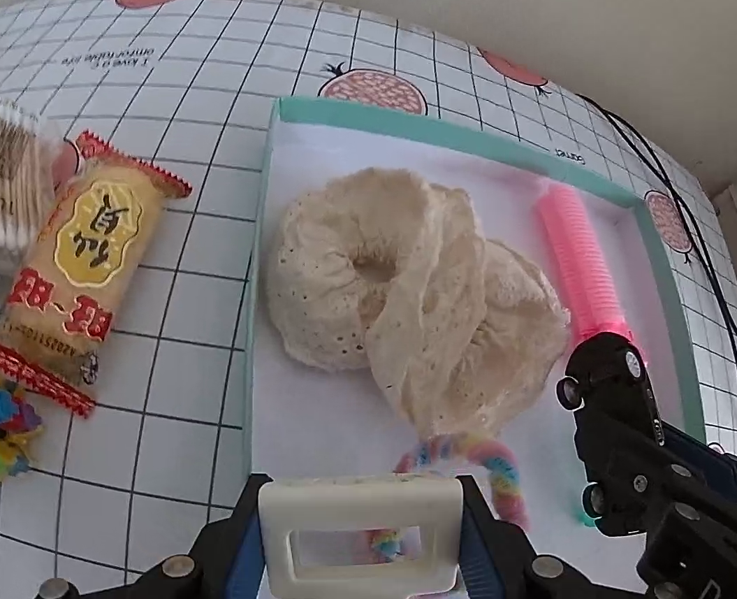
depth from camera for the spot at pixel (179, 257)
164 millimetres
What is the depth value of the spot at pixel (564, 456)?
172 millimetres
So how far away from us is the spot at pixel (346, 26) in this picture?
266 millimetres
